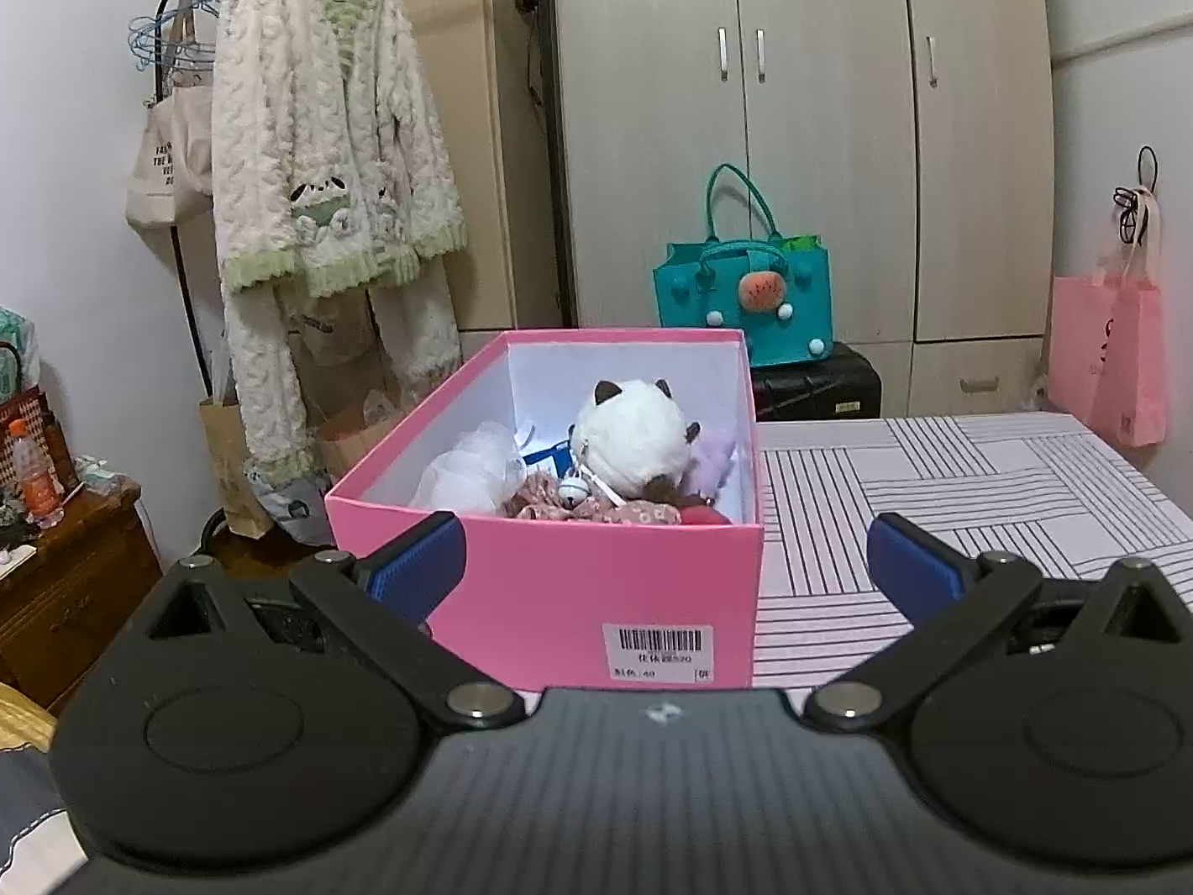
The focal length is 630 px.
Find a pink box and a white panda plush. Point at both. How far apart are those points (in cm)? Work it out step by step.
Pink box: at (537, 613), depth ≈ 26.4 cm
White panda plush: at (631, 434), depth ≈ 38.3 cm
Difference in the image plane ≈ 8.0 cm
Depth difference = 38.3 − 26.4 = 11.9 cm
Total distance = √(difference in the image plane² + depth difference²) = √(8.0² + 11.9²) = 14.3 cm
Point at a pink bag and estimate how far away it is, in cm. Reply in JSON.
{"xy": [1106, 343], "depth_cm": 90.0}
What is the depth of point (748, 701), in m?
0.06
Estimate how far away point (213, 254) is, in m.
1.25
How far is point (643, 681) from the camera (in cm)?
27.3
